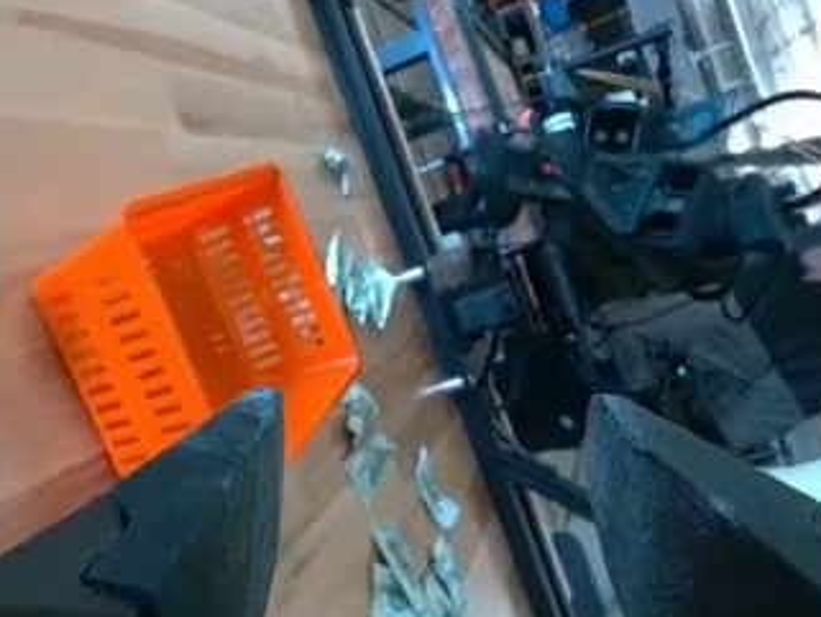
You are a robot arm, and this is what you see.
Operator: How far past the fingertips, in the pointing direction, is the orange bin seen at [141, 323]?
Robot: 6.5 inches forward.
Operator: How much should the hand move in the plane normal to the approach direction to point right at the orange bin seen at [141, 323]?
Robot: You'd move 3.5 inches to the left and 1.9 inches down.
